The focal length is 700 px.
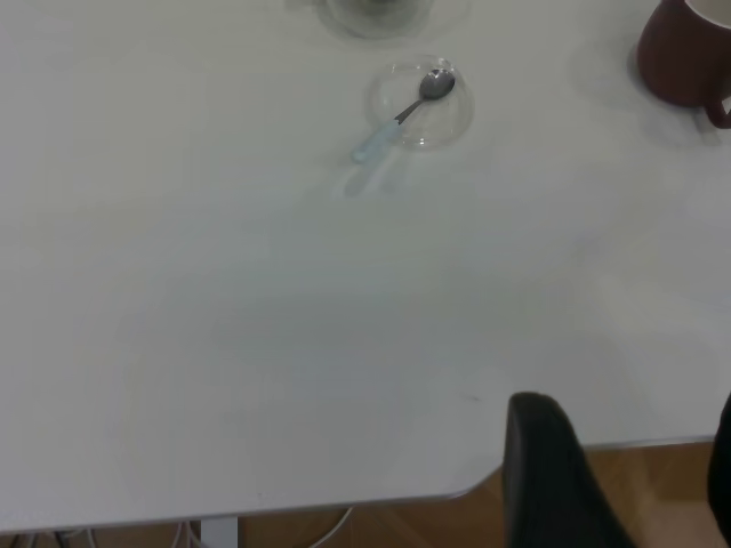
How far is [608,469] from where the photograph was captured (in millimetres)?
1404

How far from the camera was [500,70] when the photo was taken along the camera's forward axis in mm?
594

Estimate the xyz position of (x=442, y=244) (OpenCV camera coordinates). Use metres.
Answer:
(0.051, -0.028, 0.518)

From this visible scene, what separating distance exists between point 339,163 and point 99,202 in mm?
181

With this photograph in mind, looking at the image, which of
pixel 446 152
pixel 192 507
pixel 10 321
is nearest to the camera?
pixel 192 507

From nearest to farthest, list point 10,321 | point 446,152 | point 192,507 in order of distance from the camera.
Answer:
point 192,507, point 10,321, point 446,152

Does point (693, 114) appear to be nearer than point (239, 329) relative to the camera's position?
No

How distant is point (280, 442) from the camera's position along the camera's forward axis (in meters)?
0.450

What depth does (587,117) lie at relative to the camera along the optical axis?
575 mm

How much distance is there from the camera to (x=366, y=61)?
59.3cm

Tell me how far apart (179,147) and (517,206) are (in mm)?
265

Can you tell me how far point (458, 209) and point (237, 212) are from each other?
0.167m

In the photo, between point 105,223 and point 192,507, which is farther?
point 105,223

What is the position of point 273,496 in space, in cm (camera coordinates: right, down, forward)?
(-6.2, 13.3, 43.6)

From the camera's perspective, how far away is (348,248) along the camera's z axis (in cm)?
51.4

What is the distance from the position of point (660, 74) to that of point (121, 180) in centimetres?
43.1

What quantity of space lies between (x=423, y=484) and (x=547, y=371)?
0.116 m

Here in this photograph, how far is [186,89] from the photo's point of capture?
0.573 meters

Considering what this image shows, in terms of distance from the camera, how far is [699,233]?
20.87 inches

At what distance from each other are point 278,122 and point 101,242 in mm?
165

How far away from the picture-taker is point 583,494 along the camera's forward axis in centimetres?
9.1

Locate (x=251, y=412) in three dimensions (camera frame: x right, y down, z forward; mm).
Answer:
(-79, 85, 458)

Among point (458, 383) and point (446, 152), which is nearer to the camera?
point (458, 383)
